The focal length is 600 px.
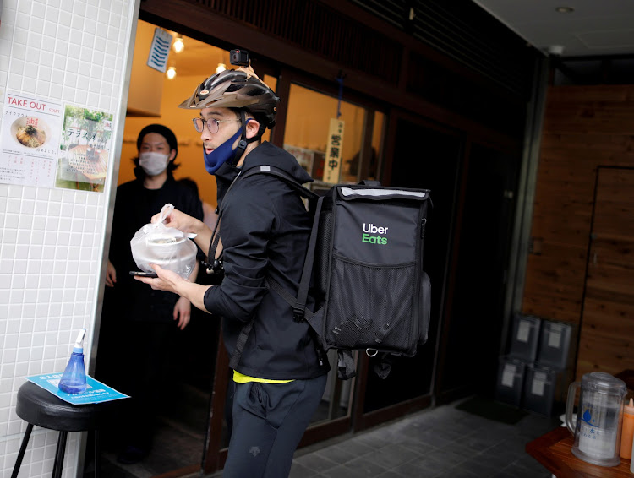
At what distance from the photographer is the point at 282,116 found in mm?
3373

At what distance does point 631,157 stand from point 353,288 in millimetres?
4477

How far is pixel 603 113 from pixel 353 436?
12.1 ft

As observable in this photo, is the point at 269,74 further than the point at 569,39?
No

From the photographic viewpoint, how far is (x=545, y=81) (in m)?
5.78

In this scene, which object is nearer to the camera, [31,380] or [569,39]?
[31,380]

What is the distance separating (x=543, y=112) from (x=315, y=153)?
3098 mm

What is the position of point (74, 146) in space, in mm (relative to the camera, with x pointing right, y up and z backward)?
(-916, 350, -2281)

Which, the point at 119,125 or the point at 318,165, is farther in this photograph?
the point at 318,165

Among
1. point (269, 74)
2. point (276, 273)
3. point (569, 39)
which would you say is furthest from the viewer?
point (569, 39)

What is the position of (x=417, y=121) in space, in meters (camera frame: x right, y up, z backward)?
(0.73, 0.86, -4.41)

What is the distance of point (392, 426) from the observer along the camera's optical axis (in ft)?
14.7

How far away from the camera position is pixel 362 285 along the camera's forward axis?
1886 millimetres

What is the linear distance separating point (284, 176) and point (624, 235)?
4.51 metres

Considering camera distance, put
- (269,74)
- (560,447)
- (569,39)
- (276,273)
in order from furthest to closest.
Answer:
(569,39), (269,74), (560,447), (276,273)

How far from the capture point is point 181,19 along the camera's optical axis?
2725 mm

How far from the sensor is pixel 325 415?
4.04 m

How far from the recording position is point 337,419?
4102 mm

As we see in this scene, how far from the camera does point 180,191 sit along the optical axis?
3387mm

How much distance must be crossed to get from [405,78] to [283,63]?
1218 millimetres

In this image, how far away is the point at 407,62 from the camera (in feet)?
13.8

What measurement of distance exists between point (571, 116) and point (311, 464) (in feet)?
13.3

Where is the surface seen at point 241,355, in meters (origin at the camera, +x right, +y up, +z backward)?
(-0.24, -0.37, -1.88)
